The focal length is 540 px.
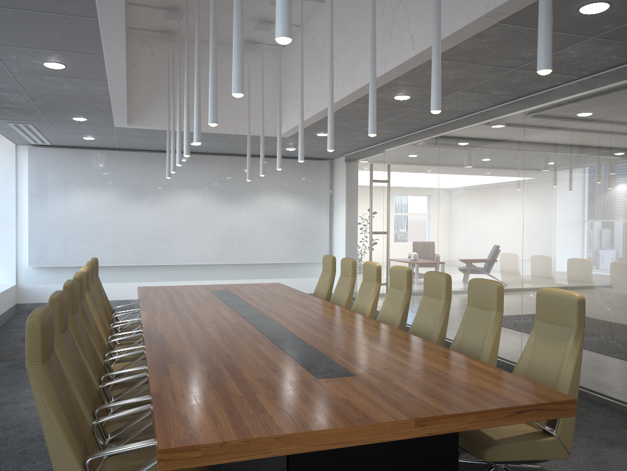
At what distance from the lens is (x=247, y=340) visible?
462 centimetres

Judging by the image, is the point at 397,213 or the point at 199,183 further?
the point at 199,183

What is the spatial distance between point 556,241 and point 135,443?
5248 millimetres

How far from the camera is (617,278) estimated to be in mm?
5563

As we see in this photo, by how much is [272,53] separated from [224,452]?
27.6 feet

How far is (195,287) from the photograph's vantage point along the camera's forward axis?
27.8 feet

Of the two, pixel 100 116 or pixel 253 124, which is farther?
pixel 253 124

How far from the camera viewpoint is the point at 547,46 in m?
2.64

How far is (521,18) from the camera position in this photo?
425 centimetres

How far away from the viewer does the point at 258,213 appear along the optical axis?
12.7m

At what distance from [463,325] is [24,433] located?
4073 mm

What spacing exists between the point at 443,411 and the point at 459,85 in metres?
4.45

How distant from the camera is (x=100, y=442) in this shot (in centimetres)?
332

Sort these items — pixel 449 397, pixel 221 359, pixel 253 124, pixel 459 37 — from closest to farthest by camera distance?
1. pixel 449 397
2. pixel 221 359
3. pixel 459 37
4. pixel 253 124

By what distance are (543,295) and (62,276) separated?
1029 cm

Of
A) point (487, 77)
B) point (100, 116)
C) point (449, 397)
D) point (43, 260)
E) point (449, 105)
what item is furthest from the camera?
point (43, 260)

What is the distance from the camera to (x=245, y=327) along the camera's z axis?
17.0ft

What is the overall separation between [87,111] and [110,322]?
3139mm

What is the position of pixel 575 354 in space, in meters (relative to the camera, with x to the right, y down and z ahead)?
(1.86, 0.84, 3.86)

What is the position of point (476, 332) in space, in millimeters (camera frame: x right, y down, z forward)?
(1437, 852, 4800)

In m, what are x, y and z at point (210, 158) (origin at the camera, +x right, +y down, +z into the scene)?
(-2.33, -1.75, 12.35)

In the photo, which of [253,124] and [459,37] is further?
[253,124]

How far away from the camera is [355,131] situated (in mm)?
9381
